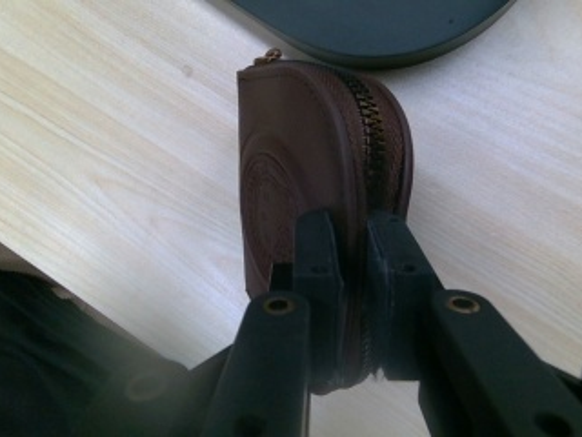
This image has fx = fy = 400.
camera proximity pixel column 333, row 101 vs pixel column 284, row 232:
pixel column 333, row 101
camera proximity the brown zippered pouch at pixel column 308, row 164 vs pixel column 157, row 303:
the brown zippered pouch at pixel column 308, row 164
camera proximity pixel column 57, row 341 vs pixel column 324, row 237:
pixel column 324, row 237
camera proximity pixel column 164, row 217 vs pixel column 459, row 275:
pixel column 459, row 275
